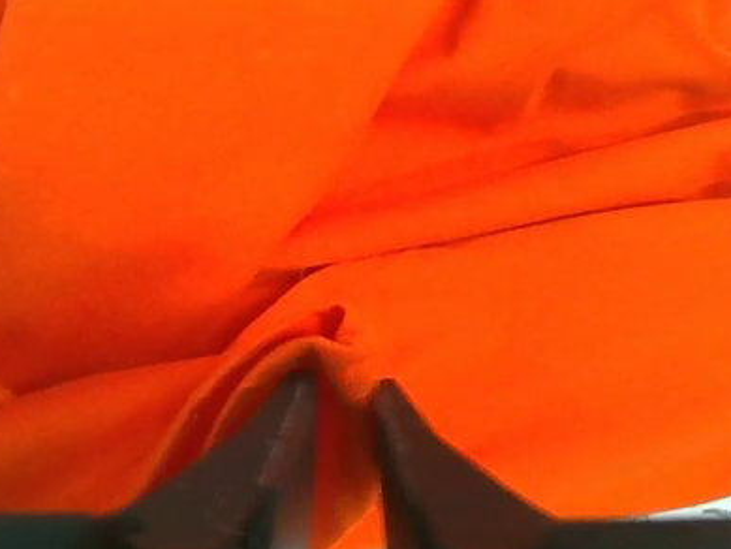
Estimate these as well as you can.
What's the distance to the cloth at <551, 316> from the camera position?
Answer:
205 mm
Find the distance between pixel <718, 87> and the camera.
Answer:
223 mm
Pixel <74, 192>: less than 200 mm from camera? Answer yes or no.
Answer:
Yes
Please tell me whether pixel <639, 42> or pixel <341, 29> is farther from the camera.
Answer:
Pixel <639, 42>
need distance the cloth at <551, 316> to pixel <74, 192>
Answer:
127 mm
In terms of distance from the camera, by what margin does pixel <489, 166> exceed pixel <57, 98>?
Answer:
70 mm
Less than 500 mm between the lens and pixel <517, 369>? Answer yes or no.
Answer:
Yes
